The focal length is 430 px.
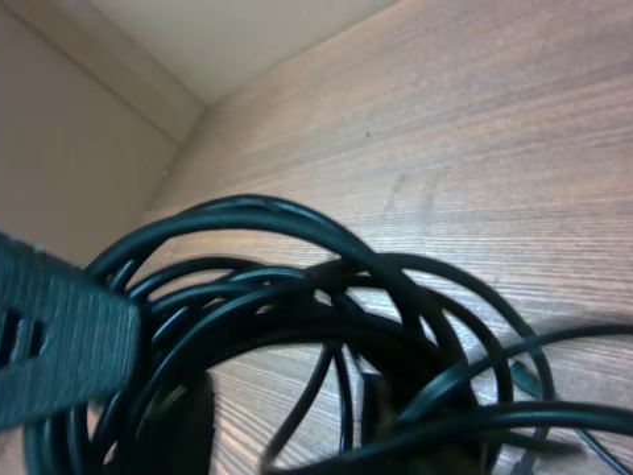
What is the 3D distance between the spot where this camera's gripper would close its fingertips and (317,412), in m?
0.209

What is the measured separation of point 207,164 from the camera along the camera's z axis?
705mm

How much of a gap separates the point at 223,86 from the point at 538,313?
753 millimetres

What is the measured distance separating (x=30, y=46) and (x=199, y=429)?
869 mm

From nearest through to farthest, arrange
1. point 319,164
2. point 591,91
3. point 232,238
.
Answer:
1. point 591,91
2. point 319,164
3. point 232,238

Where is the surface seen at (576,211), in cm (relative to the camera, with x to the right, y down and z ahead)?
(14.4, -1.4, 24.2)

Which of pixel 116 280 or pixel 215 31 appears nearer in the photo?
pixel 116 280

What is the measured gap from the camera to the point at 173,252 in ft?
1.990

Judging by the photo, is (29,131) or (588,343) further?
(29,131)

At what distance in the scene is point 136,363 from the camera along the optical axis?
0.075m

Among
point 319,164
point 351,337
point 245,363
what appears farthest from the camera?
point 319,164

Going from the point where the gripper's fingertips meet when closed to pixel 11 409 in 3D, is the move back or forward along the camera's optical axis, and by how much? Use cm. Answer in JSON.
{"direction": "back", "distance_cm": 2.8}

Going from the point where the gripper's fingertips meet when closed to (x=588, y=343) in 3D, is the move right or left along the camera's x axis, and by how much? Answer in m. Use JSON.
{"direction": "right", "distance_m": 0.132}

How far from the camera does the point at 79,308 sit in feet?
0.239

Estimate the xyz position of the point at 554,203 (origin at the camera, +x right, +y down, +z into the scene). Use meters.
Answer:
(0.138, -0.019, 0.254)

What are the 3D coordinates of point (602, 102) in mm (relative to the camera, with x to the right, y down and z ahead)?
(174, -83, 268)

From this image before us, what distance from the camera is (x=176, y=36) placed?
2.468 feet

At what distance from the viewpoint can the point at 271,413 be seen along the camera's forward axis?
1.029 ft

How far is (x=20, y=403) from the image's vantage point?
0.067 meters

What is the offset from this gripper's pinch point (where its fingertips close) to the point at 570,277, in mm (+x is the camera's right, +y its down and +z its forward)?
(135, -14, 131)

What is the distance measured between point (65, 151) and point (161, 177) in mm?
177

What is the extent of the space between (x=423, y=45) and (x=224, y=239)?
30.6 cm

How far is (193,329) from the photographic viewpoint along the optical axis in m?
0.083

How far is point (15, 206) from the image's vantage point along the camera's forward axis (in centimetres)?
69.0

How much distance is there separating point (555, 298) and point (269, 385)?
0.209 m

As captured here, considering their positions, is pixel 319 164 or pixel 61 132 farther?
pixel 61 132

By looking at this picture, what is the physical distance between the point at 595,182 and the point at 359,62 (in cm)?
34.6
